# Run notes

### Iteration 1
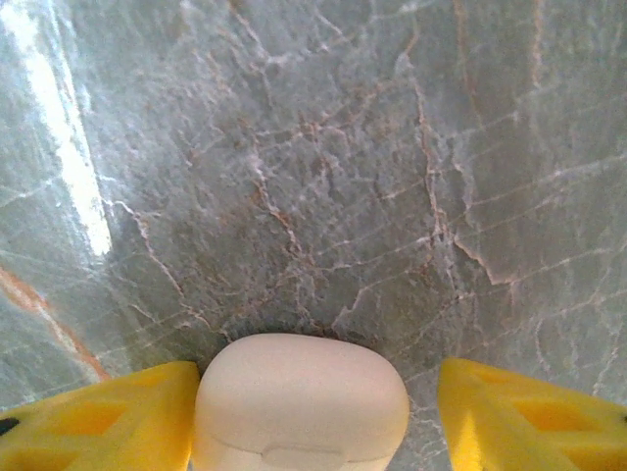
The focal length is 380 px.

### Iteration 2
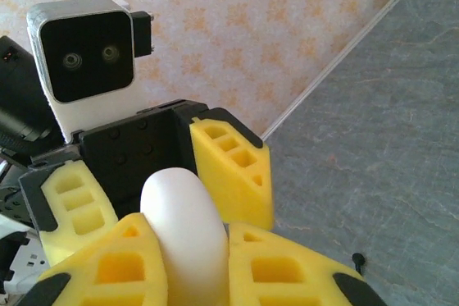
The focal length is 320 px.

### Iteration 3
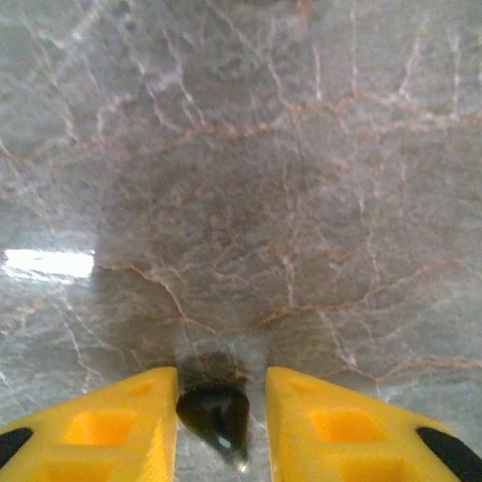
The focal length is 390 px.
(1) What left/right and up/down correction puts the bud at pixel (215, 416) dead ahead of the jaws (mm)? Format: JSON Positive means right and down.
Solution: {"right_mm": -2, "down_mm": 1}
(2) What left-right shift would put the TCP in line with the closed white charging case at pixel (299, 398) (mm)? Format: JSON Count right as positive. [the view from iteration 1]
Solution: {"right_mm": -4}

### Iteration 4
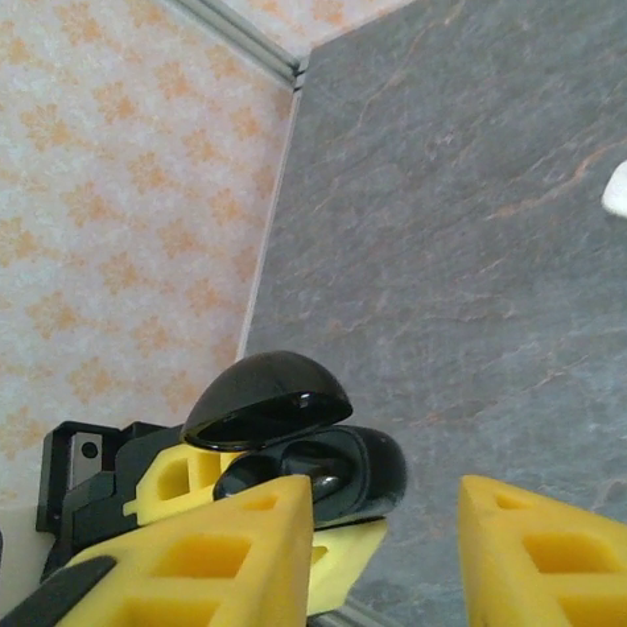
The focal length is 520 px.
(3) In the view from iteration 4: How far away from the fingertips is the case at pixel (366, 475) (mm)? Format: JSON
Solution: {"value_mm": 20}
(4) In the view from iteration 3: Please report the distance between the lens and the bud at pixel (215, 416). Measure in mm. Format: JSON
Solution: {"value_mm": 87}
